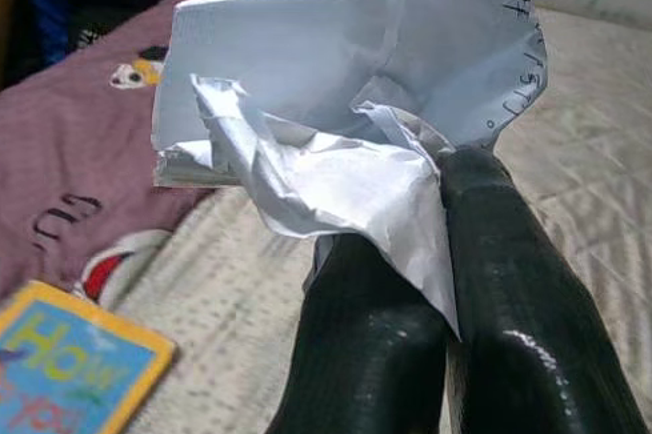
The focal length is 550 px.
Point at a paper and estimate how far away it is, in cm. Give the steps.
Location: (315, 89)
Edge pixels: (176, 8), (506, 123)
Size in pixels = √((506 − 176)² + (123 − 8)²) = 349 px
Actual size ≈ 6.4 cm
Distance from the camera = focal length × actual size ÷ size in pixels = 550 × 6.4 ÷ 349 = 10.1 cm
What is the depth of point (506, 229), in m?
0.065
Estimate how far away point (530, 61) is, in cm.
11.0
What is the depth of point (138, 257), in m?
0.575
